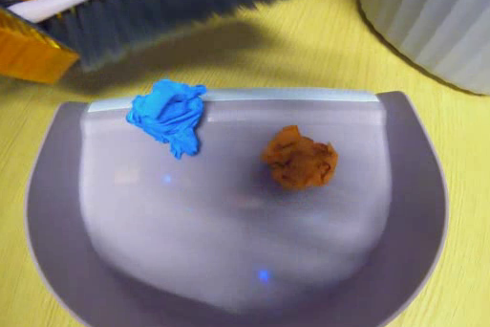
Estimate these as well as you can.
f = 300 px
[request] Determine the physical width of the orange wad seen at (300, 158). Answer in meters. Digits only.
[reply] 0.040
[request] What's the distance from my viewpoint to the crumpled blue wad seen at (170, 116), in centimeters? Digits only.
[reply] 16.3
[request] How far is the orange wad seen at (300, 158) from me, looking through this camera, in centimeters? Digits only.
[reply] 16.3
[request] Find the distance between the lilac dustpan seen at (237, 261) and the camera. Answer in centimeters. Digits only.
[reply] 16.1
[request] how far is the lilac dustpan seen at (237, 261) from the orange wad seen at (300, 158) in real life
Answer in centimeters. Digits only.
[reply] 7.2
